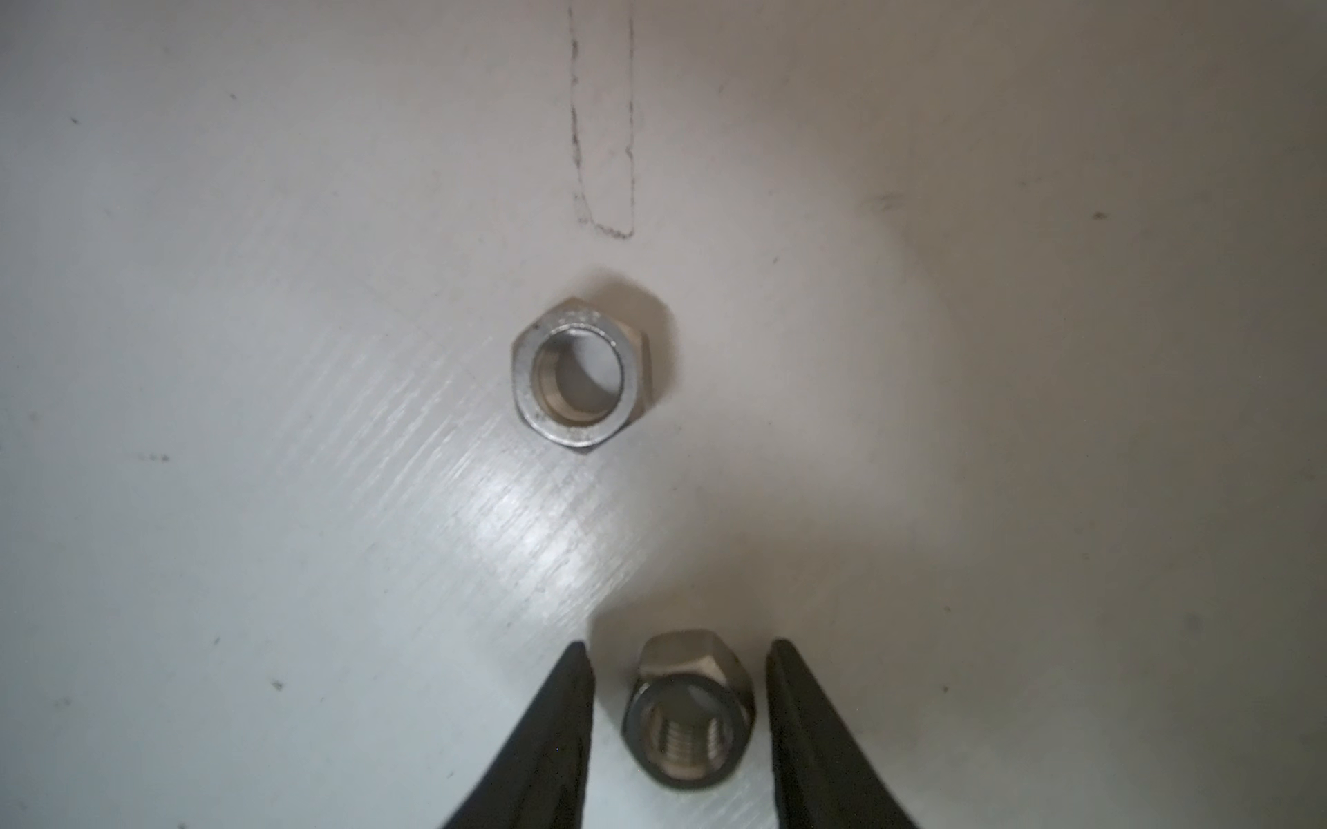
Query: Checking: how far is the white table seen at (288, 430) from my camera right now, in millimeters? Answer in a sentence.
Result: Seen from the camera, the white table seen at (288, 430) lies at a depth of 96 mm.
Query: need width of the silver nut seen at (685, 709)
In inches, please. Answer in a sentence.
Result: The estimated width of the silver nut seen at (685, 709) is 0.9 in.
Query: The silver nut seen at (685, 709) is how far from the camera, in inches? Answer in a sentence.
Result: The silver nut seen at (685, 709) sits 3.8 in from the camera.
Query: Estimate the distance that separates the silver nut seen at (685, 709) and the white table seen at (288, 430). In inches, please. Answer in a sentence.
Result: Between the silver nut seen at (685, 709) and the white table seen at (288, 430), the distance is 3.9 in.
